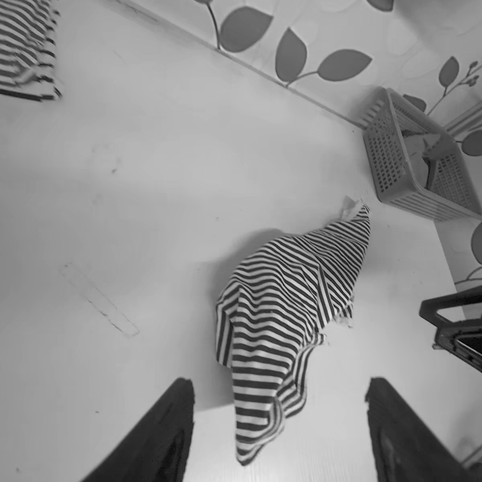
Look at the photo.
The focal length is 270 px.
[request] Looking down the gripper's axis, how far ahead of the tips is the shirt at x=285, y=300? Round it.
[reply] 17cm.
